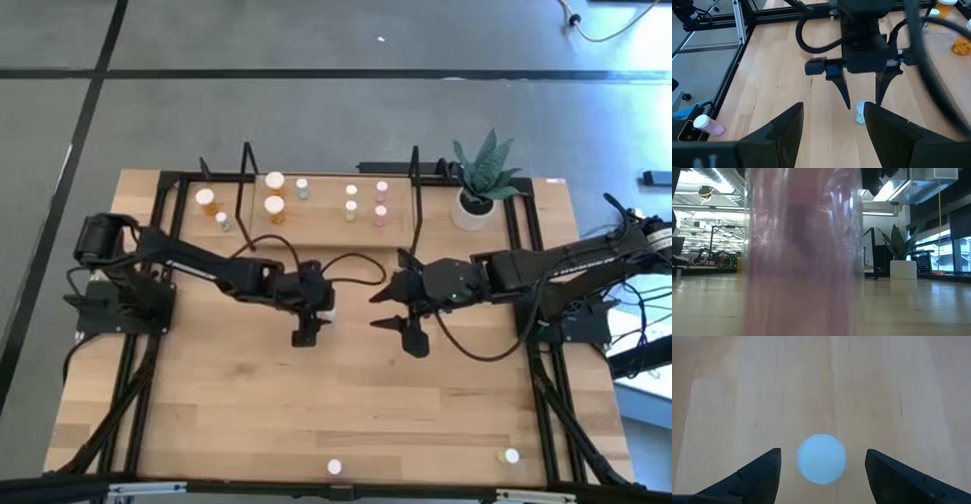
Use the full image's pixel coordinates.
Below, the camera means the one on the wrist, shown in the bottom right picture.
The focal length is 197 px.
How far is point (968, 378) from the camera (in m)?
0.173
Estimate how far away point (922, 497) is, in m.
0.060
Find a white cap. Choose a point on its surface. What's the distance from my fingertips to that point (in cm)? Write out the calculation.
Where the fingertips would meet: at (825, 459), depth ≈ 11.0 cm
White cap: at (820, 459), depth ≈ 10.2 cm
Forward = object depth − fingertip depth = 10.2 − 11.0 = -0.8 cm
Right of the fingertips ≈ -0.3 cm
Down from the fingertips ≈ -0.1 cm
Total distance = √(forward² + right² + down²) = √((-0.8)² + (-0.3)² + (-0.1)²) = 0.9 cm
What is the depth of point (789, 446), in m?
0.169
